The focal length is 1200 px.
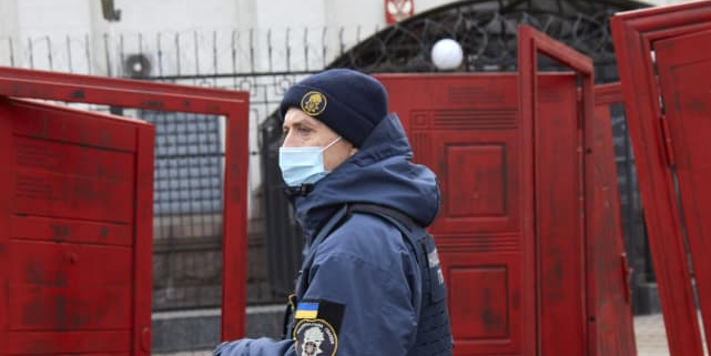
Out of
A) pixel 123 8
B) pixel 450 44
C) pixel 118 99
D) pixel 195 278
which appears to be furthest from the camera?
pixel 123 8

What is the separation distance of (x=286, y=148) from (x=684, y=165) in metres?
1.07

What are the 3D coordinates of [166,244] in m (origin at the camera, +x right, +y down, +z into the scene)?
(-2.21, 0.78, 14.32)

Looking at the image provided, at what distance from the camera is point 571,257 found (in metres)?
5.59

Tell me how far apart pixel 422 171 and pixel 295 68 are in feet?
49.1

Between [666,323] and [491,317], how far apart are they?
2473 millimetres

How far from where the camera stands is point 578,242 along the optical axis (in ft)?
18.4

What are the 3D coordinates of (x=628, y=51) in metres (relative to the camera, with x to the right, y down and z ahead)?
(0.74, -0.34, 3.21)

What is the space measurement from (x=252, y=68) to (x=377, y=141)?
497 inches

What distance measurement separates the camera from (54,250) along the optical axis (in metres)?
4.22

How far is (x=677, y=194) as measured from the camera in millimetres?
3240

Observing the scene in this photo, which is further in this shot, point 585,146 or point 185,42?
point 185,42

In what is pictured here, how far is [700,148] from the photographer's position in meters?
3.18

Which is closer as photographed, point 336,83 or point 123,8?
point 336,83

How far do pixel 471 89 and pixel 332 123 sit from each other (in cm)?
286

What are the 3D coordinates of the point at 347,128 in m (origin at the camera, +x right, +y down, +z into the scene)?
(-0.02, -0.13, 3.07)

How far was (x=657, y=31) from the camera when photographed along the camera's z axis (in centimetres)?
320

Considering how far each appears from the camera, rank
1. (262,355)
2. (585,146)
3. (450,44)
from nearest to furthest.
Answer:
1. (262,355)
2. (585,146)
3. (450,44)

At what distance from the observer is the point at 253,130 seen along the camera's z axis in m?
16.4

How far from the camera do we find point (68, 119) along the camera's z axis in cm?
424

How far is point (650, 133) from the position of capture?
3234mm

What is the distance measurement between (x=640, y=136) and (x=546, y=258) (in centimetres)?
238

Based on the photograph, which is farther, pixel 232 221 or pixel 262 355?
pixel 232 221
